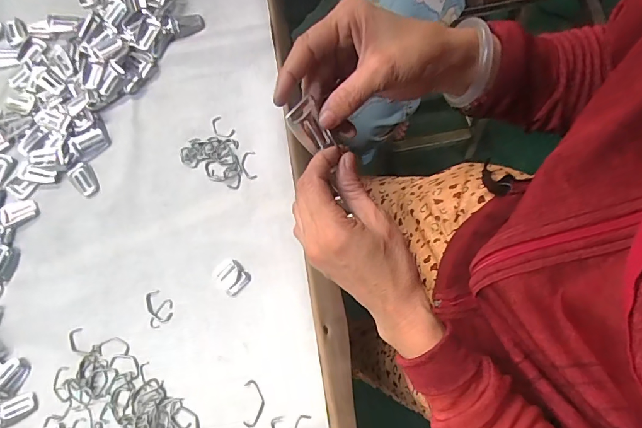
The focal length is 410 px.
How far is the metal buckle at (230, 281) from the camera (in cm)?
45.0
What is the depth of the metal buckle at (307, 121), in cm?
28.9
